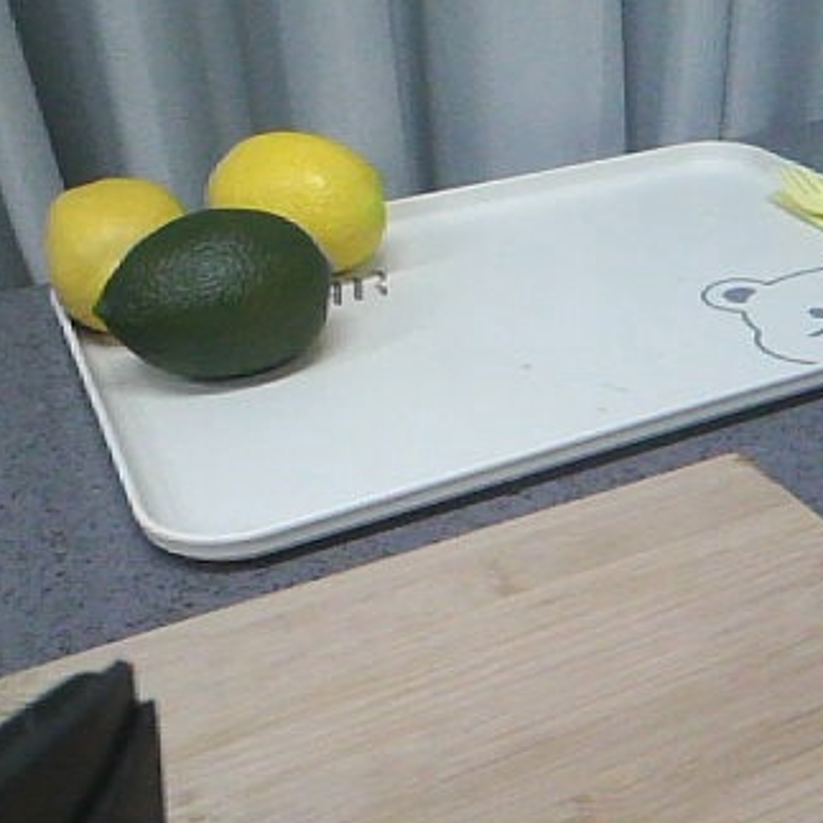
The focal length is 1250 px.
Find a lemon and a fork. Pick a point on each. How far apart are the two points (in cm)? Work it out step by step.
Lemon: at (304, 177), depth ≈ 54.5 cm
Fork: at (819, 197), depth ≈ 62.7 cm
Gap across the image ≈ 24.1 cm
Depth gap = 62.7 - 54.5 = 8.2 cm
Straight-line distance = sqrt(gap across the image^2 + depth gap^2) = sqrt(24.1^2 + 8.2^2) = 25.5 cm
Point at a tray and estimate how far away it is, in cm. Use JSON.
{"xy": [559, 317], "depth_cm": 53.9}
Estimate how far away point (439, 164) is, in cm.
71.5
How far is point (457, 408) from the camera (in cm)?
47.1
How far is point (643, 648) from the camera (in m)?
0.328
